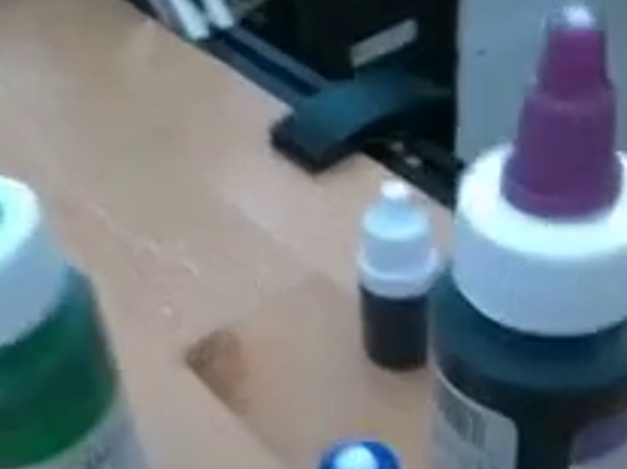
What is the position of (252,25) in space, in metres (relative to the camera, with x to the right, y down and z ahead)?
(-0.033, -0.111, 0.541)

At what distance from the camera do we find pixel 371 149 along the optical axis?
314 mm

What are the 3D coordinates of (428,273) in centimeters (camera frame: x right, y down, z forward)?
(2.6, 0.9, 22.4)

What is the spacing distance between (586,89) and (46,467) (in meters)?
0.097

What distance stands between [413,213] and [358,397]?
48 millimetres

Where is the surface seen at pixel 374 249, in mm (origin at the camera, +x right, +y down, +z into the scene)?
(13, 4, 219)

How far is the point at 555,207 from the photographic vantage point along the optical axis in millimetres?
129

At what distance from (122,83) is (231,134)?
59mm

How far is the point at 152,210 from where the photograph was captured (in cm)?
30.1

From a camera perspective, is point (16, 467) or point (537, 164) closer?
point (537, 164)

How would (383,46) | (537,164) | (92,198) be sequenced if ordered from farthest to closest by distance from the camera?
(383,46), (92,198), (537,164)

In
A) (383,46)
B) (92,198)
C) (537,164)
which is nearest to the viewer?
(537,164)

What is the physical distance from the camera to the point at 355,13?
553mm

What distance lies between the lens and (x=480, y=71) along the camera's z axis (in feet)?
6.059

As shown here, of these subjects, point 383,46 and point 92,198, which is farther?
point 383,46

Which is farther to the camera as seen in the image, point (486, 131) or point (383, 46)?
point (486, 131)

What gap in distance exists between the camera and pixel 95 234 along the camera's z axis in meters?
0.294

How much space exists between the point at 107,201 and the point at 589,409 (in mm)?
200

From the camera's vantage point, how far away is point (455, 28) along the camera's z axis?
1.964ft

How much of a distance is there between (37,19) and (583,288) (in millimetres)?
330

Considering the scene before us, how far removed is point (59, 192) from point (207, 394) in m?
0.106

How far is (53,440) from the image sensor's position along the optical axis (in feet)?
0.487

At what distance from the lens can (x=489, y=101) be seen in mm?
1771
